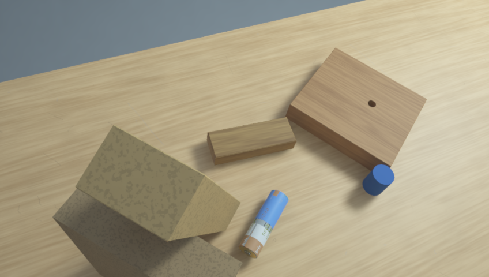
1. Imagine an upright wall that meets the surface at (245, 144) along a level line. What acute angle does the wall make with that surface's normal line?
approx. 0 degrees
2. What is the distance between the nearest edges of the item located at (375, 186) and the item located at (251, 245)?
approx. 3.7 inches
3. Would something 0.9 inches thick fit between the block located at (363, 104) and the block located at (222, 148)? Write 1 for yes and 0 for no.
0
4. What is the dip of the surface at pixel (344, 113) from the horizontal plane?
approx. 0 degrees
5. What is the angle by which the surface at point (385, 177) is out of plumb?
approx. 90 degrees
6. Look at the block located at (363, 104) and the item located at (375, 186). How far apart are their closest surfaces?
approx. 0.2 inches
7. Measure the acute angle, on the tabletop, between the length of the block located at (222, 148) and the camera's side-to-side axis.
approx. 17 degrees
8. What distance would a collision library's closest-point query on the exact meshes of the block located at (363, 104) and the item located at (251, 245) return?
approx. 3.8 inches
